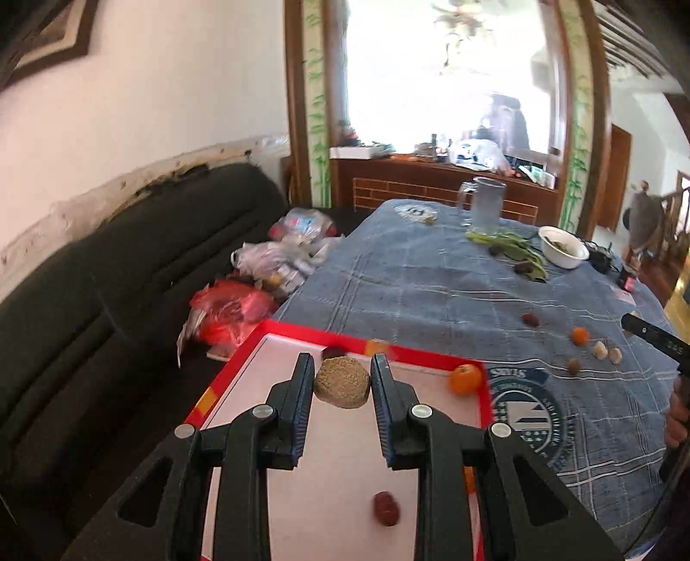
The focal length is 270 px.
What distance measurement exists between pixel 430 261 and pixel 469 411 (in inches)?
12.49

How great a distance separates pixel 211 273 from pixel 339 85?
119.5cm

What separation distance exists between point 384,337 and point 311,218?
83.1cm

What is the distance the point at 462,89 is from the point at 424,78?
21.1 cm

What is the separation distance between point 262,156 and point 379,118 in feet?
2.43

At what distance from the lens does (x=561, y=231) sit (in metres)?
0.51

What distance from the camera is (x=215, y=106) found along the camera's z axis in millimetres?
990

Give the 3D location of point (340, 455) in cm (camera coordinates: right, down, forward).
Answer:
(-0.2, 13.7, 19.4)

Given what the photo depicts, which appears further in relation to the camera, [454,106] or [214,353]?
[454,106]

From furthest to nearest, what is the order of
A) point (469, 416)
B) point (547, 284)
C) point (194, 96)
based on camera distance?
point (194, 96) > point (547, 284) > point (469, 416)

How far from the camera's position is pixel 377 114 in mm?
1247

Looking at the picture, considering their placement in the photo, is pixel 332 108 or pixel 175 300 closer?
pixel 175 300

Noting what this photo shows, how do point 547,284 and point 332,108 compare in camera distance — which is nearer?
point 547,284

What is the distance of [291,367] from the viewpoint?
10.87 inches

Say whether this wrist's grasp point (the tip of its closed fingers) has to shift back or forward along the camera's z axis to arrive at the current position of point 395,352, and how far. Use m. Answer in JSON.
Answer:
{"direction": "forward", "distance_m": 0.145}

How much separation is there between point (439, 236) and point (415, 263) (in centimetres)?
15.2

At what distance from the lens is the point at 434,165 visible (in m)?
1.09

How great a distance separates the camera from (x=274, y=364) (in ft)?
0.92

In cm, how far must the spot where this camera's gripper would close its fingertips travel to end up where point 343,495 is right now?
12.7

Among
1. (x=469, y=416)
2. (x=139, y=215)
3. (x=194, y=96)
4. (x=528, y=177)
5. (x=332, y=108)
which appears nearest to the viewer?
(x=469, y=416)

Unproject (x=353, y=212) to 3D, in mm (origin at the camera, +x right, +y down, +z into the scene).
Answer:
(61, -413, 1341)

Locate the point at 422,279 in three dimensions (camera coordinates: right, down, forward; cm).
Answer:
(13.6, -2.1, 43.5)

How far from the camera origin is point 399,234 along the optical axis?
0.59m

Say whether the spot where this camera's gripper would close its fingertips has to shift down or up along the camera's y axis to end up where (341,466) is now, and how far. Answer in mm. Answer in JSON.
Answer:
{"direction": "down", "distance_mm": 108}

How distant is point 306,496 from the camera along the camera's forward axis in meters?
0.16

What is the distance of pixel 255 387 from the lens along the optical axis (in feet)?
0.82

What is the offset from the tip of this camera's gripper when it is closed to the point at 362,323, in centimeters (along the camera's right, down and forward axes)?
(2.7, 0.7, 21.9)
